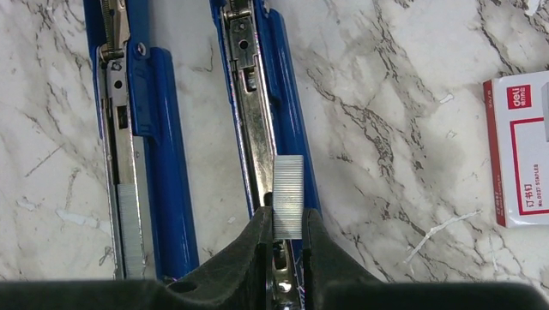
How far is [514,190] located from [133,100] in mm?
178

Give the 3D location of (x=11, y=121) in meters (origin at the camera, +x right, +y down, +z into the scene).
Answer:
(-0.152, -0.019, 0.228)

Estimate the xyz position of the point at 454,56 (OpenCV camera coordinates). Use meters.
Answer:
(0.086, -0.047, 0.172)

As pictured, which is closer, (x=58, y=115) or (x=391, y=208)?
(x=391, y=208)

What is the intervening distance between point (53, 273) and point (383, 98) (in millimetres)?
210

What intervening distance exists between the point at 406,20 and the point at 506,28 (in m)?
0.046

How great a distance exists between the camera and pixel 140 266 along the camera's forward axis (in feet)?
0.583

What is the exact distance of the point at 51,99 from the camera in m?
0.222

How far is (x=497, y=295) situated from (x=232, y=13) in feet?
0.537

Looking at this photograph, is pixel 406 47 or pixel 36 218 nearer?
pixel 406 47

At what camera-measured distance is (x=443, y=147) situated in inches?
6.84

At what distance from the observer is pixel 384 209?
0.591ft

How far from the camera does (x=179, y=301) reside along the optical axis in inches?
1.67

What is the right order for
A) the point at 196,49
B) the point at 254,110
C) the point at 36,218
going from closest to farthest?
the point at 254,110, the point at 196,49, the point at 36,218

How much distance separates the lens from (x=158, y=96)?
197 mm

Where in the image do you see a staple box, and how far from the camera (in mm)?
[543,150], 154 mm

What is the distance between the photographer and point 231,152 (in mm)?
198

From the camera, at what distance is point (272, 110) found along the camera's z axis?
17.0cm
